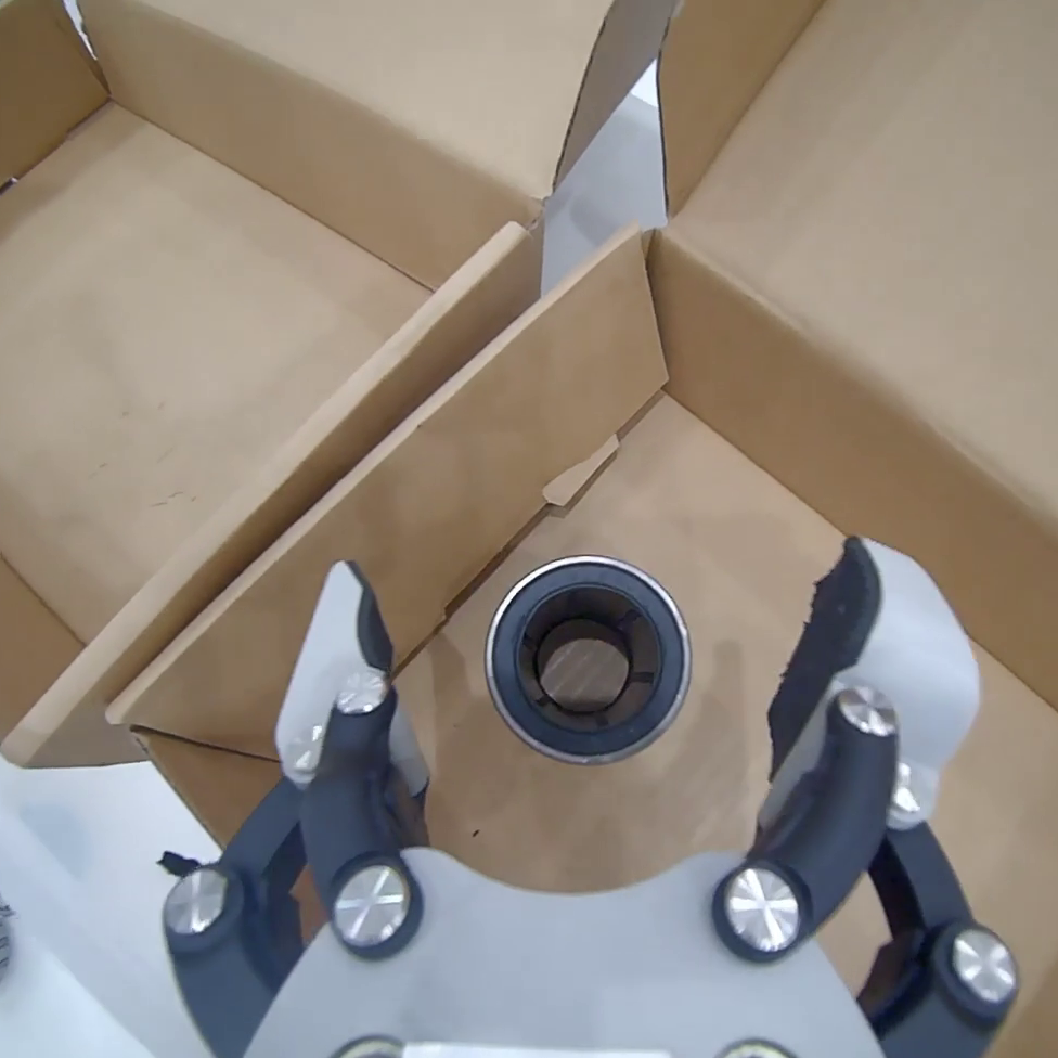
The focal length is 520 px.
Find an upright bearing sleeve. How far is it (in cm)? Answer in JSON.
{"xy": [588, 743], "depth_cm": 11.9}
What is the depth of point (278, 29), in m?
0.18
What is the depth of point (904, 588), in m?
0.09
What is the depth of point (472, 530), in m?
0.17
